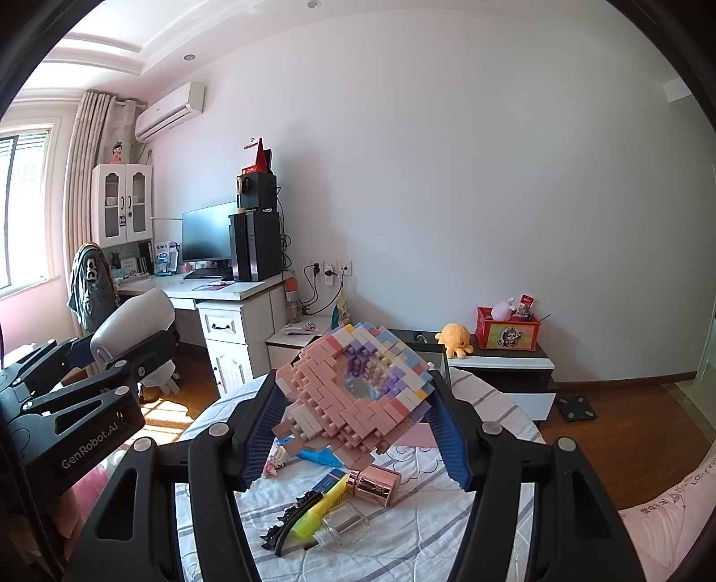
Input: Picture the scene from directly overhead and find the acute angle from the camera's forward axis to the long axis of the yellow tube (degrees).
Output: 34 degrees.
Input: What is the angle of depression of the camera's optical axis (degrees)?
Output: 15 degrees.
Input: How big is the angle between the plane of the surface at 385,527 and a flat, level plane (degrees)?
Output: 0 degrees.
